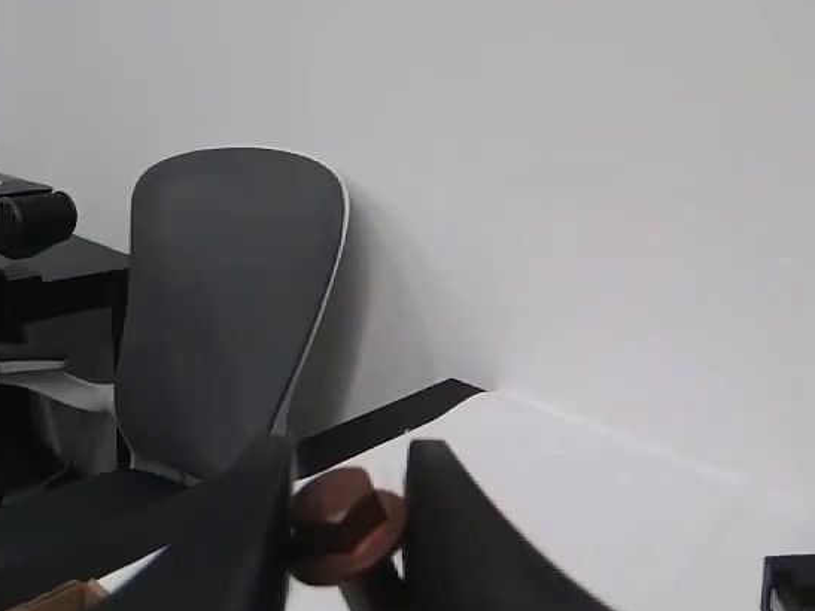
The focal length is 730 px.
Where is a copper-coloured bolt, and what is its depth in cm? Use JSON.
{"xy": [335, 528], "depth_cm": 10.2}
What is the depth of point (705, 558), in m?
0.583
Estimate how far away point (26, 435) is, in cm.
201.9
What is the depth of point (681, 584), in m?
0.553
